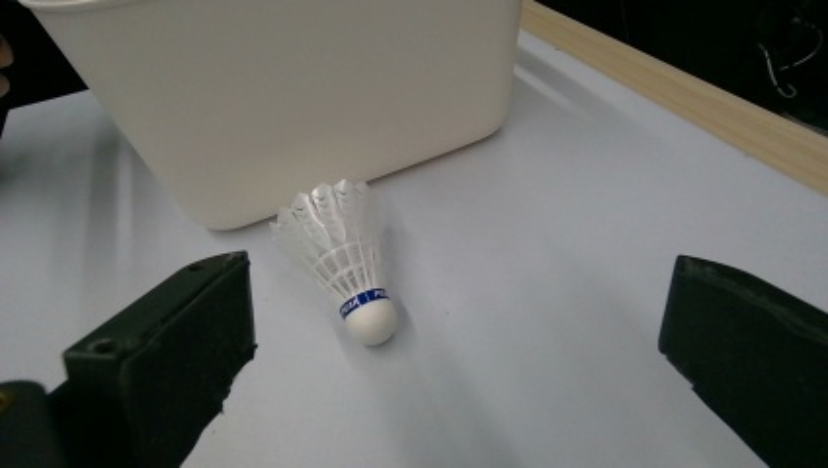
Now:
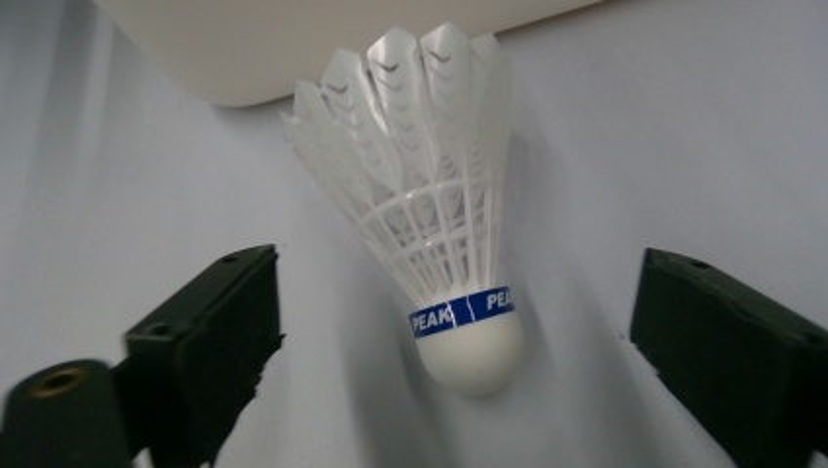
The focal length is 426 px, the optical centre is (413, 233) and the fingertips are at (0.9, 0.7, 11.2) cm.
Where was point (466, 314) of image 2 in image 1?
[365, 299]
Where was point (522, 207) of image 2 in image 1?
[395, 261]
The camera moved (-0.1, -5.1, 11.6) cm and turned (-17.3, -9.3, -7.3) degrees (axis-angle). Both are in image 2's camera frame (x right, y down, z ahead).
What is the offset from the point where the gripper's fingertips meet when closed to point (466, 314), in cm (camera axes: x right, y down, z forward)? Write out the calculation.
Same point in image 1: (365, 299)
Lens distortion: small
With the camera's turn undone = (365, 299) rotated by (17.3, 9.3, 7.3) degrees = (435, 167)
Disparity in y = 167 − 314 = -147 px
Pixels from centre = 167 − 233 = -66 px
Depth = (focal length × move down − pixels from centre × move ahead) / disparity = (426 × (-5.1) − (-66) × 11.6) / (-147) = (-2172.6 − (-765.6)) / (-147) = -1407 / (-147) = 9.6 cm
Right of the camera = (x − centre x) × depth / focal length = (466 − 413) × 9.6 / 426 = 1.2 cm
Down from the camera = (y − centre y) × depth / focal length = (314 − 233) × 9.6 / 426 = 1.8 cm
From the fingertips = (right, down, depth) − fingertips = (1.2, 1.8, 9.6) − (0.9, 0.7, 11.2) = (0.3, 1.1, -1.6) cm
Is that point where the fingertips would close? yes
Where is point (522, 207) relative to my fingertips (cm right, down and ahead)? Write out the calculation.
Same point in image 1: (395, 261)
Lens distortion: small
With the camera's turn undone = (395, 261) rotated by (17.3, 9.3, 7.3) degrees = (470, 132)
Disparity in y = 132 − 207 = -75 px
Pixels from centre = 132 − 233 = -101 px
Depth = (focal length × move down − pixels from centre × move ahead) / disparity = (426 × (-5.1) − (-101) × 11.6) / (-75) = (-2172.6 − (-1171.6)) / (-75) = -1001 / (-75) = 13.3 cm
Right of the camera = (x − centre x) × depth / focal length = (522 − 413) × 13.3 / 426 = 3.4 cm
Down from the camera = (y − centre y) × depth / focal length = (207 − 233) × 13.3 / 426 = -0.8 cm
From the fingertips = (right, down, depth) − fingertips = (3.4, -0.8, 13.3) − (0.9, 0.7, 11.2) = (2.5, -1.5, 2.1) cm
Is that point where the fingertips would close? no
